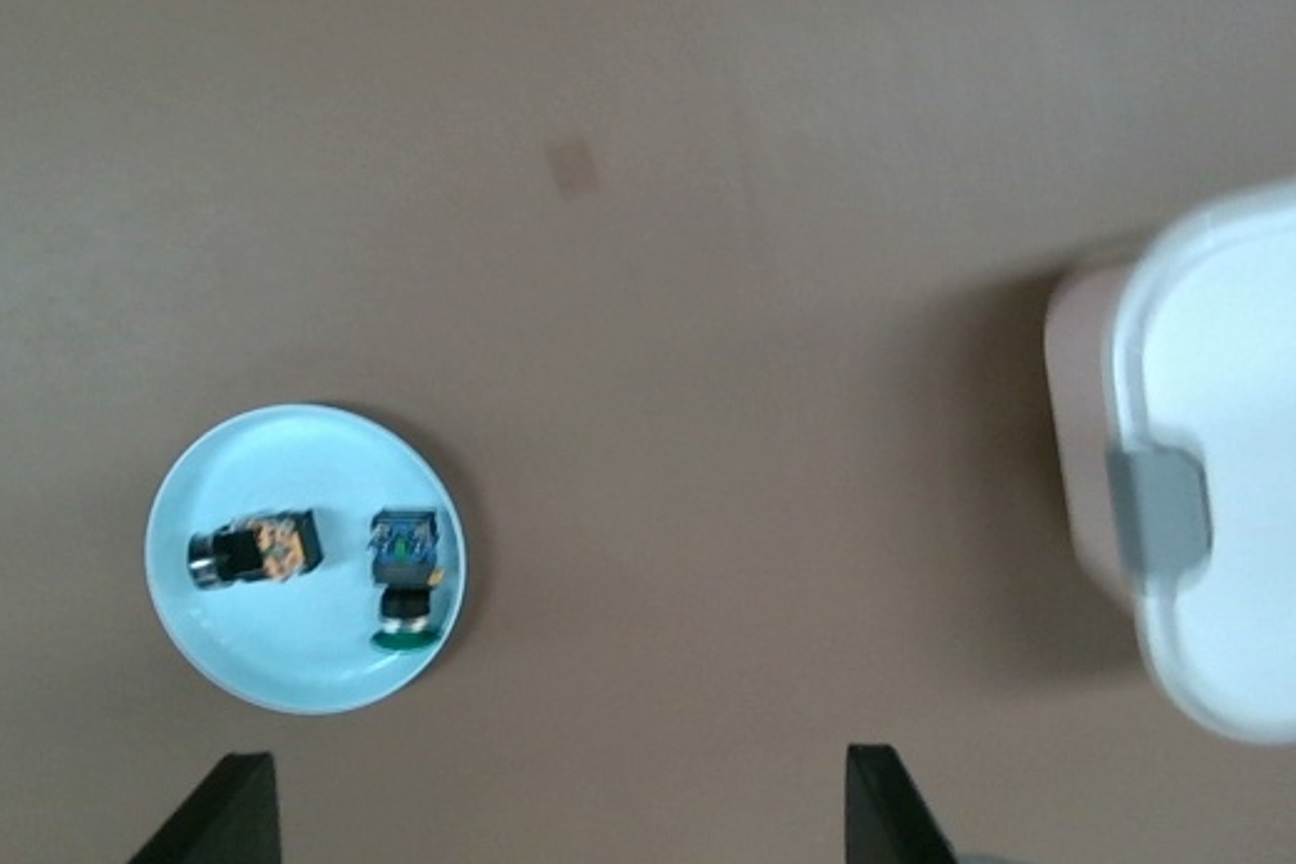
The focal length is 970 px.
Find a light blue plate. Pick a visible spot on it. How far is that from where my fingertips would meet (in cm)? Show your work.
Where the fingertips would meet: at (568, 766), depth ~ 16.4 cm
Light blue plate: at (286, 646), depth ~ 58.3 cm
Ahead = object depth - fingertip depth = 58.3 - 16.4 = 41.9 cm
Right of the fingertips ~ -19.7 cm
Down from the fingertips ~ 8.6 cm
Distance = sqrt(ahead**2 + right**2 + down**2) = sqrt(41.9**2 + (-19.7)**2 + 8.6**2) = 47.1 cm
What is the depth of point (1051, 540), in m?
0.574
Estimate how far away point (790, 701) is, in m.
0.588
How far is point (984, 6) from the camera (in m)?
0.531
